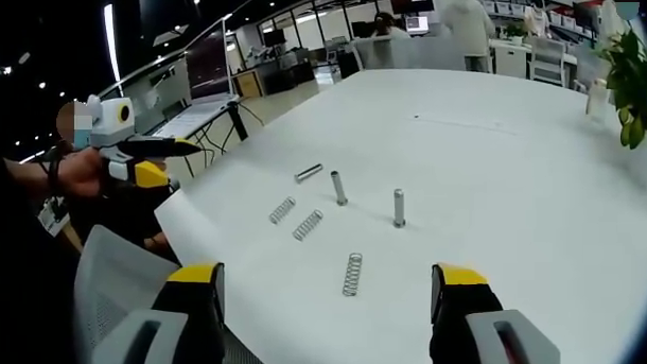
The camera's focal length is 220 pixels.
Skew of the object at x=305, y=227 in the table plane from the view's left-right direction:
48 degrees
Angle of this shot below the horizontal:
36 degrees
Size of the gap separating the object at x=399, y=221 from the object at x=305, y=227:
11.2 centimetres
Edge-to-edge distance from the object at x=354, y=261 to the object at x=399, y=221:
6.1 centimetres
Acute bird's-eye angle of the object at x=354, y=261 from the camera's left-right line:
78 degrees
